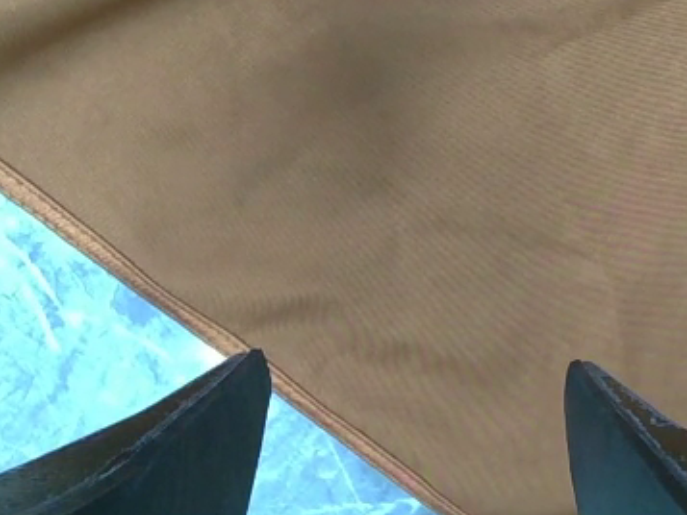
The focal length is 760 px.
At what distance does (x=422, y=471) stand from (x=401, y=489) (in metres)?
0.011

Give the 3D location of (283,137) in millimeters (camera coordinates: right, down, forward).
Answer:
(-18, -38, 243)

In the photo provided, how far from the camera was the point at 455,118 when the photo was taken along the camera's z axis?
0.247 meters

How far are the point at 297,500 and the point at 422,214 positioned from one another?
11.8 centimetres

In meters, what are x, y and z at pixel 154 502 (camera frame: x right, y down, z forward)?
(-0.023, 0.031, 0.097)

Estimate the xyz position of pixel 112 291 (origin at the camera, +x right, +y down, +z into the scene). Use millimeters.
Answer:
(-73, 11, 253)

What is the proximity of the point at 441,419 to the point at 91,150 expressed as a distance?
0.496 feet

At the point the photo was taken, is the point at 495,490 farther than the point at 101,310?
Yes

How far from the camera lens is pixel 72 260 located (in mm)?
248

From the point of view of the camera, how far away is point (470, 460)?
28.6cm

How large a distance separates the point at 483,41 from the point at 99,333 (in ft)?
0.513

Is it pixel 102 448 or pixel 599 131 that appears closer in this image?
pixel 102 448

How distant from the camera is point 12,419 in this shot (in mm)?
262

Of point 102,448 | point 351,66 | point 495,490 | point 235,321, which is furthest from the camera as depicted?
point 495,490

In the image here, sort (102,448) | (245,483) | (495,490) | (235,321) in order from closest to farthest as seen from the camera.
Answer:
1. (102,448)
2. (245,483)
3. (235,321)
4. (495,490)

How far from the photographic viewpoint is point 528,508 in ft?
0.972

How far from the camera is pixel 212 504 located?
0.394 feet

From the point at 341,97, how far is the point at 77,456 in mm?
166

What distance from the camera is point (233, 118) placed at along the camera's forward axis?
240 millimetres

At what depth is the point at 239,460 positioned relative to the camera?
134 millimetres

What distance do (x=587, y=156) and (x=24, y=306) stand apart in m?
0.192

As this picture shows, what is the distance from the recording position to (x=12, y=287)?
0.817 ft
